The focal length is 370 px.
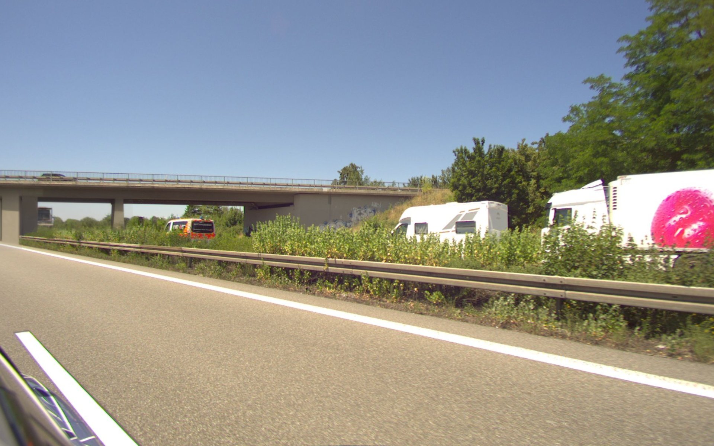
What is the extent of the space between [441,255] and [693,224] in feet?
41.2

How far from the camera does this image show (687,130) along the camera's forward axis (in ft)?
74.4

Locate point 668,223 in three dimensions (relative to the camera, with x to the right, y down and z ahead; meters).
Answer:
(12.03, 0.05, 14.08)

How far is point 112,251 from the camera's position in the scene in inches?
705

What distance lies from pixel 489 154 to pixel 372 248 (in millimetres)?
32316

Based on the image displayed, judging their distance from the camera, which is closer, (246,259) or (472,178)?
(246,259)

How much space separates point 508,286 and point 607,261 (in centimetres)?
146

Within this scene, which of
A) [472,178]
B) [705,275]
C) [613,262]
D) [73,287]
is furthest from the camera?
[472,178]

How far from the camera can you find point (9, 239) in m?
40.4

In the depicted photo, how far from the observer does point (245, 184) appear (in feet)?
140

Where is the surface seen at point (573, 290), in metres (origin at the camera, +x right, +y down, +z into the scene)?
(3.13, 0.95, 5.22)

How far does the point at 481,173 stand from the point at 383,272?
3004cm

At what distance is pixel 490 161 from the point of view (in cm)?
3722

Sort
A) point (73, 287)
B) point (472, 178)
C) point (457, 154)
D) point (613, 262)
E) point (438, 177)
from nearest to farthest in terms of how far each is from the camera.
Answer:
point (613, 262) → point (73, 287) → point (472, 178) → point (457, 154) → point (438, 177)

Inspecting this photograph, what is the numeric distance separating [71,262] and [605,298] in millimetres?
19473

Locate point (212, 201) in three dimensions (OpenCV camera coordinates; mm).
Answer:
(-15952, -2270, 42561)

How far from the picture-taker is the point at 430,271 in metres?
6.53

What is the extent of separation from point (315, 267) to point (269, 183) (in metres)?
34.6

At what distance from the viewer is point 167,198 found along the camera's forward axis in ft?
137

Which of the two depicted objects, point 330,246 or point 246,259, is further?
point 246,259

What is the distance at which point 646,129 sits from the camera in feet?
74.3

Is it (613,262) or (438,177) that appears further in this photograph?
(438,177)

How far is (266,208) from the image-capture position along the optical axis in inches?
1964
